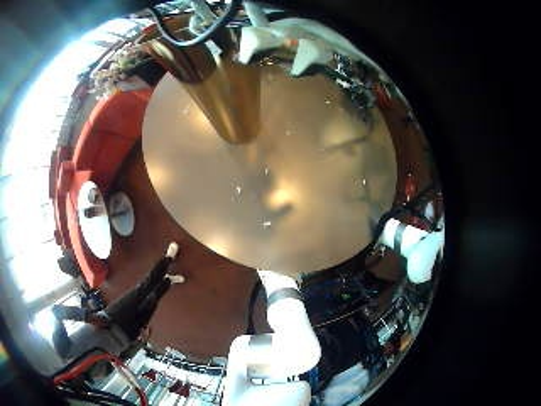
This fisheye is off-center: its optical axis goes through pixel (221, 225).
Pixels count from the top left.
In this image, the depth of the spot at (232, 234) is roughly 0.336 metres.
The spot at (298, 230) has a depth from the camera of 0.290 metres.
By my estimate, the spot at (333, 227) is 0.262 metres from the camera.
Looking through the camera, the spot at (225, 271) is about 1.304 metres away.
